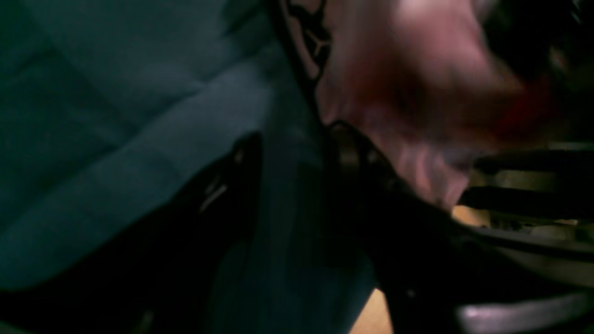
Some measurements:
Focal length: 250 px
Measured from the camera, the spot at pixel (195, 68) is 9.9 cm away.
Looking through the camera, the spot at pixel (222, 90) is about 10.4 cm away.
The distance between the camera and the spot at pixel (186, 102) comes out to 9.8 cm.
